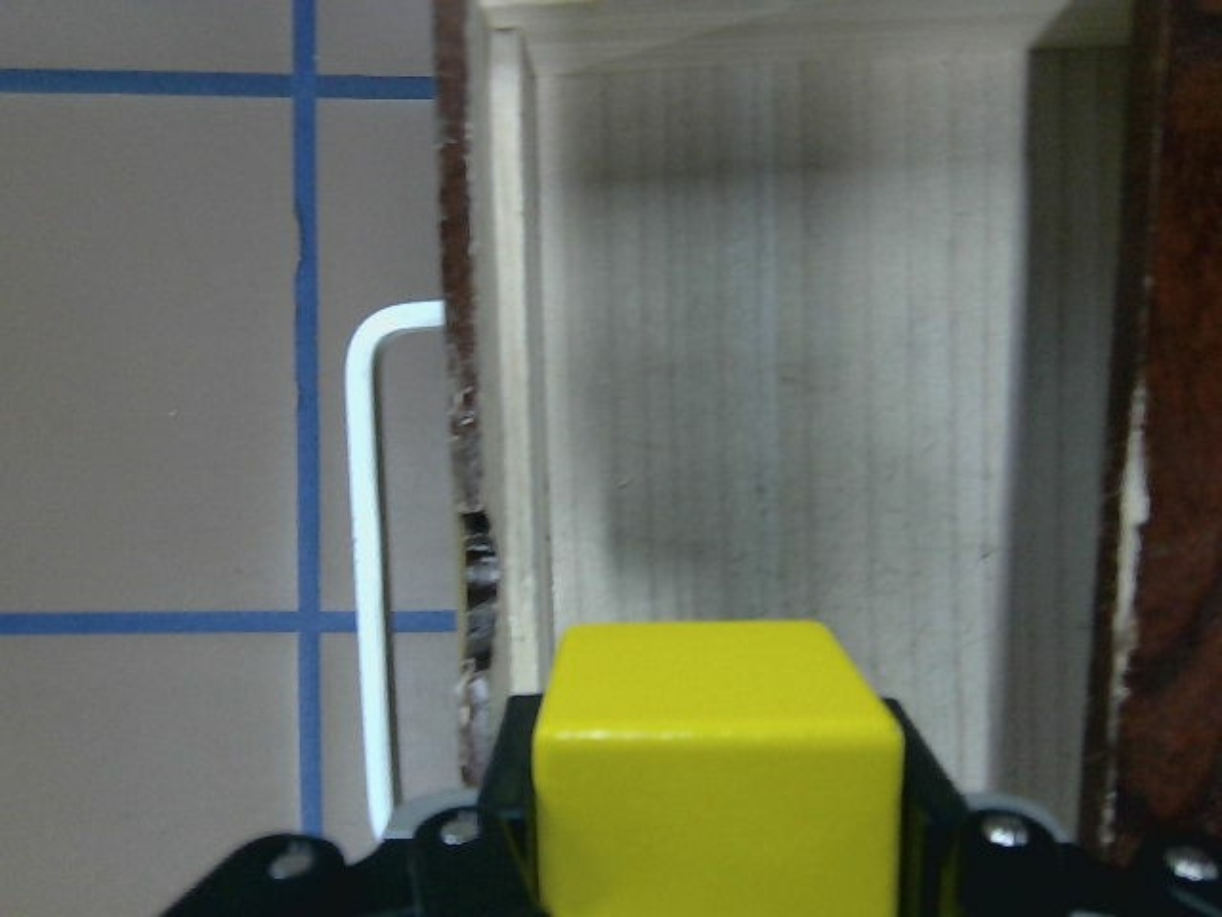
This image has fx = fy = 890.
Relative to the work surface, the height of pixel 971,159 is 4.8 inches.
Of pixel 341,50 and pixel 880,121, pixel 341,50 is lower.
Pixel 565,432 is 4.5 inches above the work surface.
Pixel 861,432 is 4.7 inches above the work surface.
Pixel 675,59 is 4.8 inches above the work surface.
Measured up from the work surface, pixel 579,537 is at 4.5 inches.
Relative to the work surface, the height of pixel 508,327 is 6.0 inches.
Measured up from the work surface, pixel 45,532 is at 0.0 inches.
